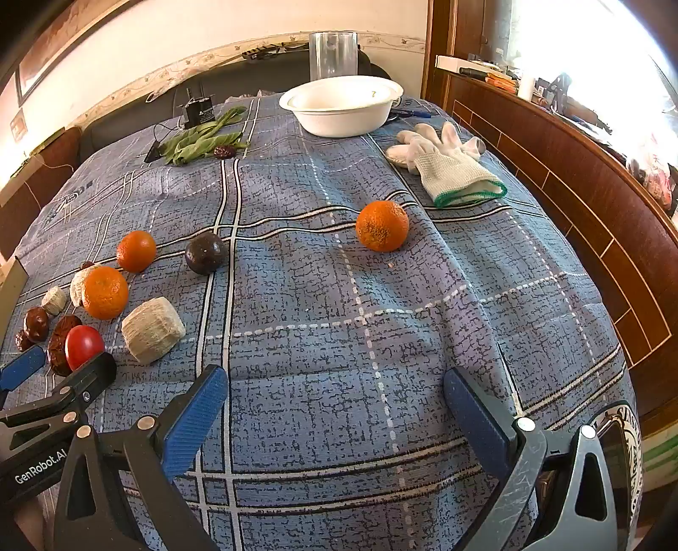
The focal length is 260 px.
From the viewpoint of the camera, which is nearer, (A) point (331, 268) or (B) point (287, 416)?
(B) point (287, 416)

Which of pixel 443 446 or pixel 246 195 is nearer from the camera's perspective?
pixel 443 446

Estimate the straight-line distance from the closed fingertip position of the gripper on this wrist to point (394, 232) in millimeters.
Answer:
76

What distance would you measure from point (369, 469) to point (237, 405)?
0.203ft

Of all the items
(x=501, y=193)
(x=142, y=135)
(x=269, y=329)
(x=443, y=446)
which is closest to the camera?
(x=443, y=446)

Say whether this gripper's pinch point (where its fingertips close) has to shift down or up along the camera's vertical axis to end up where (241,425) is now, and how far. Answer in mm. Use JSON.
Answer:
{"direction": "down", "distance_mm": 20}

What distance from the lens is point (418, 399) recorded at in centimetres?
9.9

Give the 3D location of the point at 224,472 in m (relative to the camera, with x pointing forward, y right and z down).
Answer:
(0.082, -0.046, 0.075)

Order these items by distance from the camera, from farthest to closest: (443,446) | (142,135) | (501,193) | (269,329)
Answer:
1. (142,135)
2. (501,193)
3. (269,329)
4. (443,446)

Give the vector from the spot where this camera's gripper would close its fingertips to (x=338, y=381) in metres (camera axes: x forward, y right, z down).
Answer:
(-0.021, 0.001, 0.002)

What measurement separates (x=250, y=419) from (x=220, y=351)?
0.038 metres

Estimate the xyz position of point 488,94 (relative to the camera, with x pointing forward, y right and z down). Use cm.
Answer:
(45.7, 41.7, -53.8)

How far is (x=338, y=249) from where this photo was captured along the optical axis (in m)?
0.152

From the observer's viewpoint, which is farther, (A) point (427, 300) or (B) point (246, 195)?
(B) point (246, 195)

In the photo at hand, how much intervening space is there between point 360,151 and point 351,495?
26.0cm

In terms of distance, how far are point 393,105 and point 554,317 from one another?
1.292 ft

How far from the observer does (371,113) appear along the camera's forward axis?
8.88 inches

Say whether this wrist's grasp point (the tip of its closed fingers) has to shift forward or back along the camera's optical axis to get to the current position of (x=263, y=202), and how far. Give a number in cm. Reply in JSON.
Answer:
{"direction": "forward", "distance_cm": 5.4}

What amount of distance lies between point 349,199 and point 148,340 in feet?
0.526

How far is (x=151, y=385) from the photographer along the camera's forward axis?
4.07 inches

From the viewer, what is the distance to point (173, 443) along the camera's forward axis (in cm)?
5.8

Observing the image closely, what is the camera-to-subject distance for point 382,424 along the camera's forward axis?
3.73 inches

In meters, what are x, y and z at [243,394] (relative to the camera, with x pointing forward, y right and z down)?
(0.105, -0.041, 0.045)

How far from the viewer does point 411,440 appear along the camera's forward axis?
0.291 feet

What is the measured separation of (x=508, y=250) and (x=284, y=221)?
15.5cm

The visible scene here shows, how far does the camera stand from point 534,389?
0.312 feet

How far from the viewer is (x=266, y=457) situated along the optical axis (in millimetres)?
88
